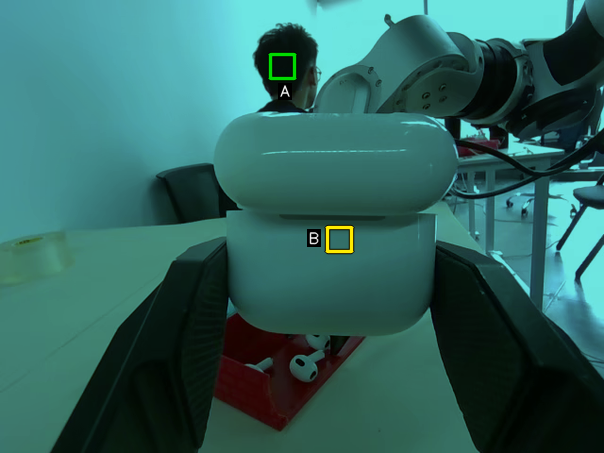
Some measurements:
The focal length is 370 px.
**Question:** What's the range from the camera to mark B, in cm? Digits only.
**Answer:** 8.6

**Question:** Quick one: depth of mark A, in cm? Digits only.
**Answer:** 95.0

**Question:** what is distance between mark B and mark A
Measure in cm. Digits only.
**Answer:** 96.1

